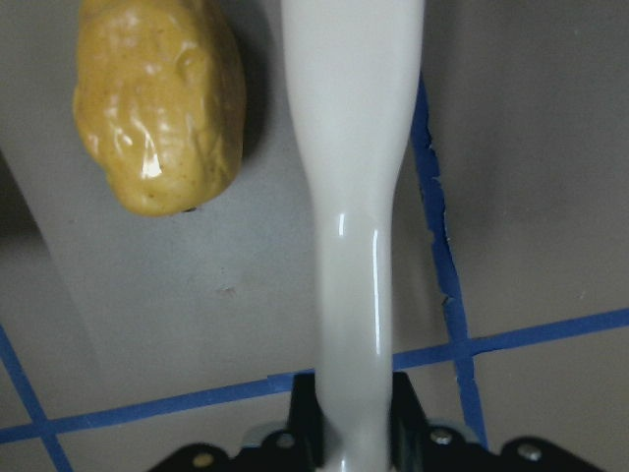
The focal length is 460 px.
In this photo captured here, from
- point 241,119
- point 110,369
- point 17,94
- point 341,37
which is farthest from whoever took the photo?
point 110,369

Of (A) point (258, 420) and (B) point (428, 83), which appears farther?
(A) point (258, 420)

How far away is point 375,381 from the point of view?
0.129 metres

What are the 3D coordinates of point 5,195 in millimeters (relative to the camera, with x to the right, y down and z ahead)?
(-150, -21, 220)

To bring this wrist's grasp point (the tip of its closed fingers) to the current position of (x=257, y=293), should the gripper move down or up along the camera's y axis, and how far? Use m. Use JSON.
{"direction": "up", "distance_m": 0.030}

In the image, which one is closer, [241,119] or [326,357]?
[326,357]

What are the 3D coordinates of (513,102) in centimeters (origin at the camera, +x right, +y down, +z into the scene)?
(8.5, -5.8, 19.6)

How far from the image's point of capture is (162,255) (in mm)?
225

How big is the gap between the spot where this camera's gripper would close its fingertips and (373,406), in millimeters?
33

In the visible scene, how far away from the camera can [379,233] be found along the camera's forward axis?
4.98 inches

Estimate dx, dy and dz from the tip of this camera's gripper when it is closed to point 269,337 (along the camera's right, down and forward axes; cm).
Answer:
(-3.6, -0.6, 7.6)

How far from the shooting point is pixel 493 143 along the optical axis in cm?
20.1

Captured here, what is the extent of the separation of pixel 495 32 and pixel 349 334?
142 millimetres

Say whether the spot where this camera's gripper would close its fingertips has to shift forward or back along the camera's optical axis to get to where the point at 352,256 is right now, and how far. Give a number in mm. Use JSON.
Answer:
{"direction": "back", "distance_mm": 34}

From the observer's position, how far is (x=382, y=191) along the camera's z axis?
126 mm

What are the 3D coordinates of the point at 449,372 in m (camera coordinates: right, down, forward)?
(0.069, 0.070, 0.237)

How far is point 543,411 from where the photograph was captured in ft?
0.793

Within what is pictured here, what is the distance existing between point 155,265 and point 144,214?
0.193 ft

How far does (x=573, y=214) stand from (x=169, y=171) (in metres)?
0.177

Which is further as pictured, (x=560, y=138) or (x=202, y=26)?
(x=560, y=138)

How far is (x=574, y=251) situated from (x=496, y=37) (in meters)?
0.104

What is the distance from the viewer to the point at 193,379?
9.69 inches

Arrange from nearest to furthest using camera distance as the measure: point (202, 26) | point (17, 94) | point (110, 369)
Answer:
point (202, 26) < point (17, 94) < point (110, 369)

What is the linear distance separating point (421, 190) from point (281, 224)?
67 millimetres

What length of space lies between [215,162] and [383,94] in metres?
0.074

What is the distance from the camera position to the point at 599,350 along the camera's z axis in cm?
22.9

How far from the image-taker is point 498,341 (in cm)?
23.0
